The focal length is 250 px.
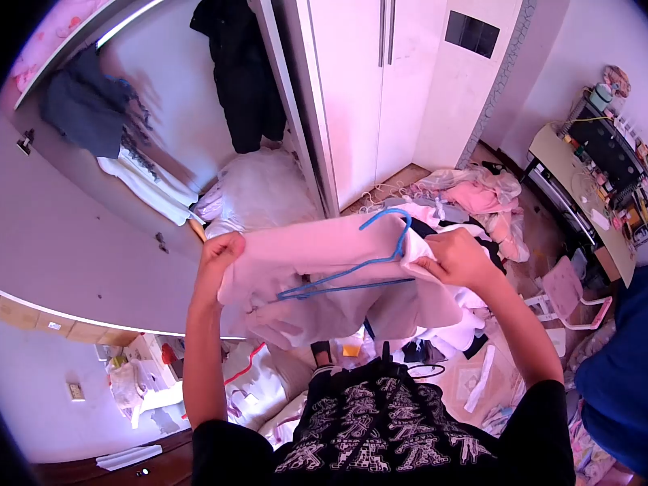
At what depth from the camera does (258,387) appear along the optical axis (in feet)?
3.731

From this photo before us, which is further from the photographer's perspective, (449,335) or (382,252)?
(449,335)

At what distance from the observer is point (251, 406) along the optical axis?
3.671 feet

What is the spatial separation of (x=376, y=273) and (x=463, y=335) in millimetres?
1306

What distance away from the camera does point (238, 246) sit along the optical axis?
13.00 inches

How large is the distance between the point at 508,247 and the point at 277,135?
5.450ft

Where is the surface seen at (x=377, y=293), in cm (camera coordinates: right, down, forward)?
(12.1, 11.3, 54.8)

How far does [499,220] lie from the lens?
144.3 centimetres

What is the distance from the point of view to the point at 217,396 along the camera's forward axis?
34.2cm

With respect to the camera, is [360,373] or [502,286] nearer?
[502,286]

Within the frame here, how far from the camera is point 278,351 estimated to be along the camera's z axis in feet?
4.512

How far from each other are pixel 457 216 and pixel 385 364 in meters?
1.361

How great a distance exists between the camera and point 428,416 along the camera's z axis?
0.270 metres

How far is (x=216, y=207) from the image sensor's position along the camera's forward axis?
1.441 metres

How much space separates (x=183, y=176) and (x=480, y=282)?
5.008ft

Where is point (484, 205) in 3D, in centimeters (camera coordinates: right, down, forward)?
(114.2, -28.1, 150.5)

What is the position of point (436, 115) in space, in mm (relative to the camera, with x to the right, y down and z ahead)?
(763, -907, 1452)

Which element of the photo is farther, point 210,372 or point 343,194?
point 343,194

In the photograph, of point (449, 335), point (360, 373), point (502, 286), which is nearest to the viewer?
point (502, 286)

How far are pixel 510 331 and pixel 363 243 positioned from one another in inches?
11.37

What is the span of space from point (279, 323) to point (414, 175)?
1.887 m

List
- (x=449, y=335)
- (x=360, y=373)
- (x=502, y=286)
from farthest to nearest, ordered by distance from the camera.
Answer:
1. (x=449, y=335)
2. (x=360, y=373)
3. (x=502, y=286)

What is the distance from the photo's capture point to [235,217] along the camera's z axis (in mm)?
1504
